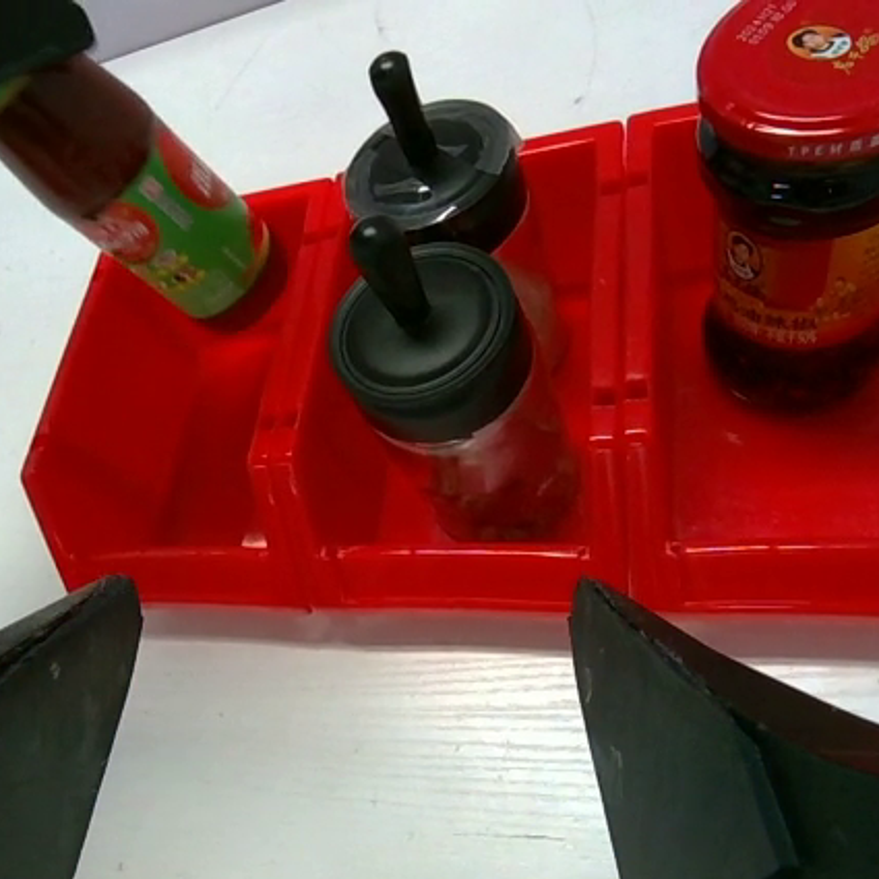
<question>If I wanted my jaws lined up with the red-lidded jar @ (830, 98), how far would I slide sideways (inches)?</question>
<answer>4.5 inches right.</answer>
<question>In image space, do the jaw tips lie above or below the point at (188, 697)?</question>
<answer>The jaw tips appear above the point at (188, 697) in the picture.</answer>
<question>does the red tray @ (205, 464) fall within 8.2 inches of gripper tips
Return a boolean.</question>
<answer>False</answer>
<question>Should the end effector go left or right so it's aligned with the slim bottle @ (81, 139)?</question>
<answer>From what I can see, left.</answer>
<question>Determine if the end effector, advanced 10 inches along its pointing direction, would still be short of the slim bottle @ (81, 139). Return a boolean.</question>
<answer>False</answer>
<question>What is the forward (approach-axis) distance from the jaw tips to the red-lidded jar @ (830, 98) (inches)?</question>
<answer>Approx. 4.9 inches.</answer>
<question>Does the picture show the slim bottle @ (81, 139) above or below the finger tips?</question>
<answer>In the picture, the slim bottle @ (81, 139) is above the finger tips.</answer>
